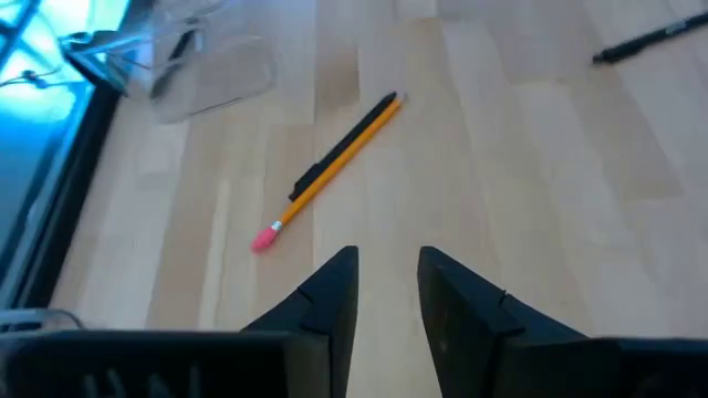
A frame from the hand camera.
end effector advance needed to reach the orange pencil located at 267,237 ... 175 millimetres.
the black pen located at 617,53 forward distance from tips along the gripper's axis ... 251 millimetres.
the black pen located at 617,53 lateral offset from the gripper axis ... 224 millimetres to the right.
the orange pencil left-right relation to gripper ... Left.
up-down alignment to the black pen located at 617,53, tool frame ... 73 millimetres up.
